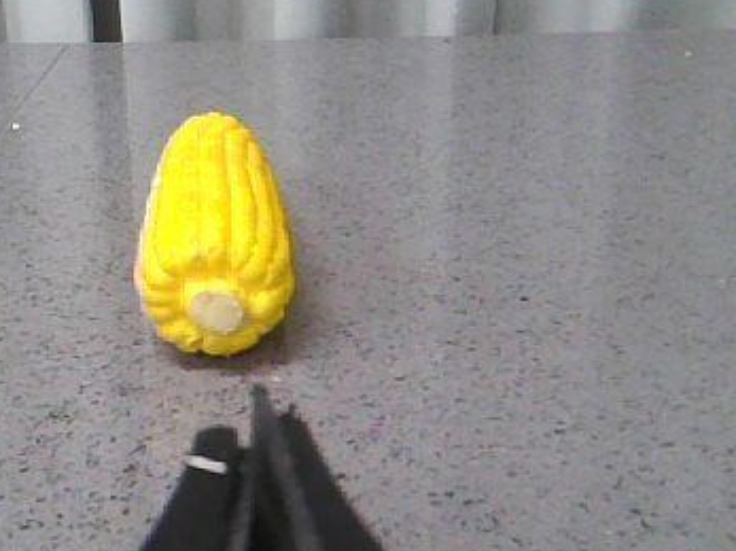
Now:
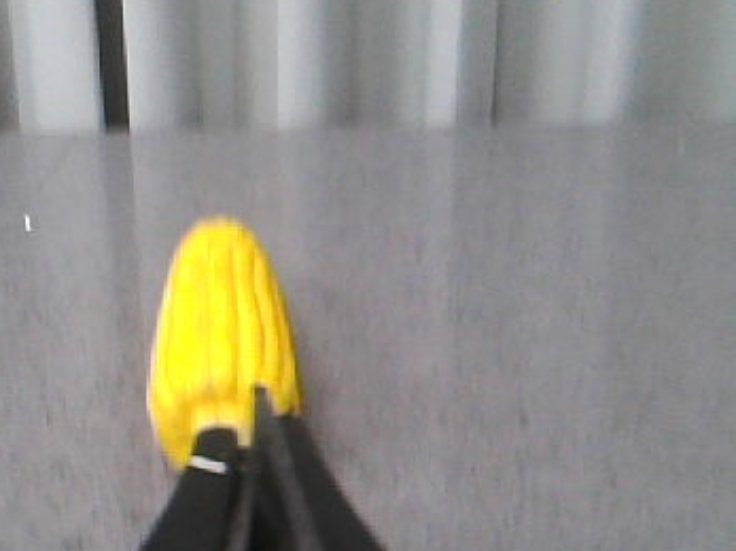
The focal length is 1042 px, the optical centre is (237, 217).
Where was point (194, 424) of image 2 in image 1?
[183, 295]
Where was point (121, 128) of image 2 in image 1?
[113, 43]
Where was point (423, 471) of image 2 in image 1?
[420, 346]
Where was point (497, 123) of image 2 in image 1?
[498, 37]
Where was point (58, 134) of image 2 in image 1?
[46, 48]
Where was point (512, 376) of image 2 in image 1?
[513, 260]
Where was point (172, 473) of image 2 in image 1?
[162, 349]
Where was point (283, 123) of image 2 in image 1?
[279, 38]
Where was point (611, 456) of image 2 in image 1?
[616, 331]
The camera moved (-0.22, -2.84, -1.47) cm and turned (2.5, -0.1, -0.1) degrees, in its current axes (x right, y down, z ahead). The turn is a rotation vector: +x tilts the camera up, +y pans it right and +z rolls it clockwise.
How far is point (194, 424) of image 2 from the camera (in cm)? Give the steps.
Match in image 1: (183, 295)
Lens distortion: small
Without the rotation = (183, 295) rotated by (-2.5, 0.1, 0.1) degrees = (184, 341)
Disparity in y = 341 - 424 = -83 px
Pixels from centre = 341 - 217 = 124 px
Depth = (focal length * move down - pixels from centre * move ahead) / disparity = (1042 * (-2.84) - 124 * (-1.47)) / (-83) = (-2959.28 - (-182.28)) / (-83) = -2777 / (-83) = 33.5 cm
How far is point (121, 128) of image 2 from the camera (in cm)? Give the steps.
Match in image 1: (113, 43)
Lens distortion: small
Without the rotation = (113, 43) rotated by (-2.5, 0.1, 0.1) degrees = (116, 89)
Disparity in y = 89 - 128 = -39 px
Pixels from centre = 89 - 217 = -128 px
Depth = (focal length * move down - pixels from centre * move ahead) / disparity = (1042 * (-2.84) - (-128) * (-1.47)) / (-39) = (-2959.28 - 188.16) / (-39) = -3147.44 / (-39) = 80.7 cm
